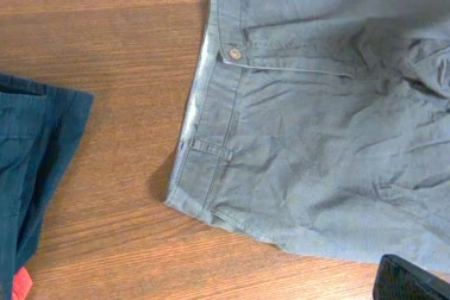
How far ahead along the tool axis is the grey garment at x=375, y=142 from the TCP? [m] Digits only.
0.346

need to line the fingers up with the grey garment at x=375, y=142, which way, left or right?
right

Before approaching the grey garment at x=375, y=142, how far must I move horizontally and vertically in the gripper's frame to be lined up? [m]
right by 0.222, then down by 0.133

